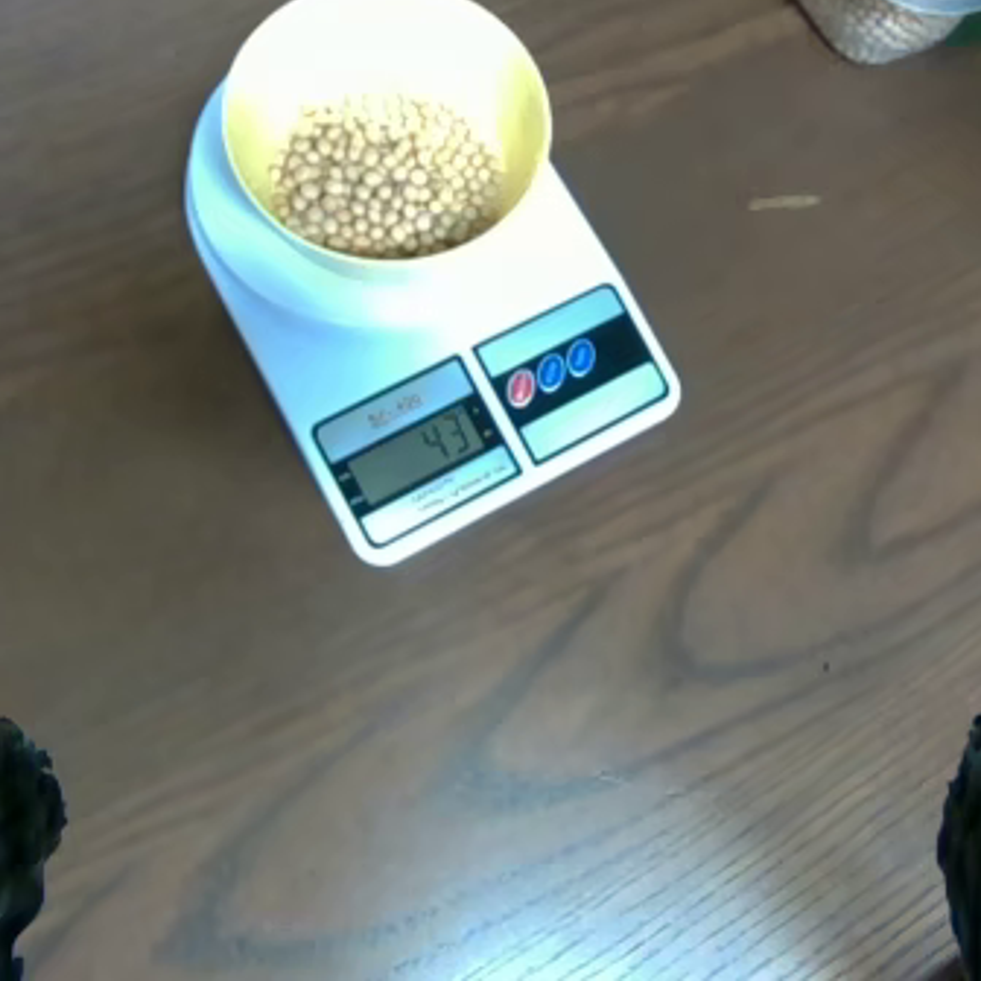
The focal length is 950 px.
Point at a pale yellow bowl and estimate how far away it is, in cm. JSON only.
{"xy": [381, 33], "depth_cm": 36.9}
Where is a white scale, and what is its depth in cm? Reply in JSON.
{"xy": [448, 410], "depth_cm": 38.1}
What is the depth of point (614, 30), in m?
0.463
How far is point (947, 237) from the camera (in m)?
0.450
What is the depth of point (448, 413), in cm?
38.1
